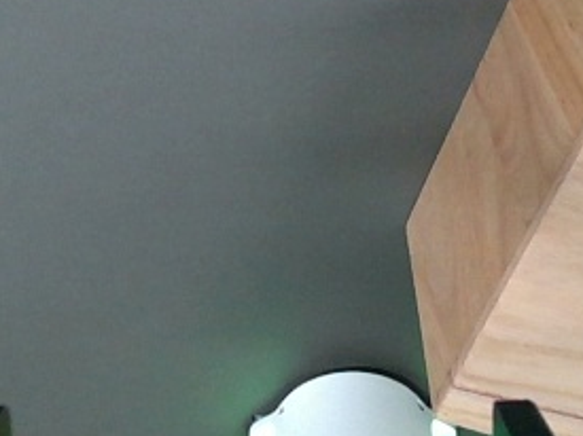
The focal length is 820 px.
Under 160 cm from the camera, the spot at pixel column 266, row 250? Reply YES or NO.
YES
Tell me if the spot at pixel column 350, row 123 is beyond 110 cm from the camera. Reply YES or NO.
NO
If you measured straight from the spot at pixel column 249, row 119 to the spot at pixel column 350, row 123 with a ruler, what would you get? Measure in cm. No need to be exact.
about 8 cm
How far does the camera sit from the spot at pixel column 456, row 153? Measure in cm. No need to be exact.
about 58 cm
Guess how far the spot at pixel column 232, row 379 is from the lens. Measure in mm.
about 748 mm
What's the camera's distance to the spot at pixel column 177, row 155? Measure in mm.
about 634 mm
